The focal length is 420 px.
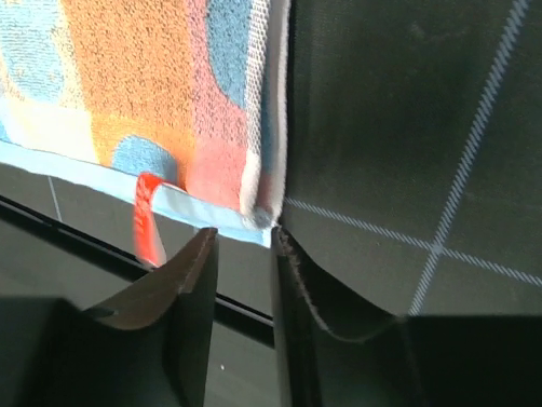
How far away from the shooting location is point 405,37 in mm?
121

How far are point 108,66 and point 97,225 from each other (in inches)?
4.17

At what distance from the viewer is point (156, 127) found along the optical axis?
0.180 meters

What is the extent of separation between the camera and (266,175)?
0.532ft

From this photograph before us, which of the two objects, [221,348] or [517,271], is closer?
[517,271]

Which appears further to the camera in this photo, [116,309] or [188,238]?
[188,238]

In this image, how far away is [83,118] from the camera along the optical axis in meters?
0.197

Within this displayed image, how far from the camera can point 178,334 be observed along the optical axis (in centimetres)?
7.3

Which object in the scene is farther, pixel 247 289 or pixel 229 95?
pixel 247 289

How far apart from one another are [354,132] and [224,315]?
133 mm

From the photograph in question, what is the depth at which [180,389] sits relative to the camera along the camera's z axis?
0.079 m

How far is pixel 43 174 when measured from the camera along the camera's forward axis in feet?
0.813

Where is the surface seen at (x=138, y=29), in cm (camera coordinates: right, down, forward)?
(-5.1, -6.8, 15.9)

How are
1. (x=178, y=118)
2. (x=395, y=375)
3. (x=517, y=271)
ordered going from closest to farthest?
(x=395, y=375) < (x=517, y=271) < (x=178, y=118)

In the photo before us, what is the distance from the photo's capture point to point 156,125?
0.588 ft

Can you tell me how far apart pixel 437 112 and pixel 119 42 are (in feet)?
0.407

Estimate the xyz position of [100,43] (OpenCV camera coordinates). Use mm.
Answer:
(-71, -67, 170)

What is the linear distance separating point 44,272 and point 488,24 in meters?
0.312

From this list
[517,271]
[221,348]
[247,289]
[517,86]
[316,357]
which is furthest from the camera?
[221,348]

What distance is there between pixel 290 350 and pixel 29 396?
6.7 cm

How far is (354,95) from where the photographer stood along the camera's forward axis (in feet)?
0.449

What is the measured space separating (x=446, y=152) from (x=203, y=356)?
0.308ft

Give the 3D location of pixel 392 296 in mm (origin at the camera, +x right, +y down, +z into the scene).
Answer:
(48, 36, 170)
